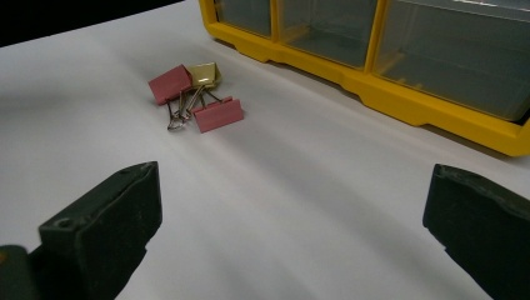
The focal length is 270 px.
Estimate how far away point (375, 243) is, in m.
0.159
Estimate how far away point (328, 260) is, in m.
0.154
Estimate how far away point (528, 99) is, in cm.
17.8
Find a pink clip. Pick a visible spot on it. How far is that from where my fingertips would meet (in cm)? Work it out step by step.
Where the fingertips would meet: pixel (285, 166), depth ≈ 11.2 cm
Pink clip: pixel (221, 113), depth ≈ 24.5 cm
Forward = object depth - fingertip depth = 24.5 - 11.2 = 13.3 cm
Right of the fingertips ≈ -4.7 cm
Down from the fingertips ≈ -4.0 cm
Total distance = √(forward² + right² + down²) = √(13.3² + (-4.7)² + (-4.0)²) = 14.7 cm
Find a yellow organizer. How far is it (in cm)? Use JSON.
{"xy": [429, 56], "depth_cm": 20.7}
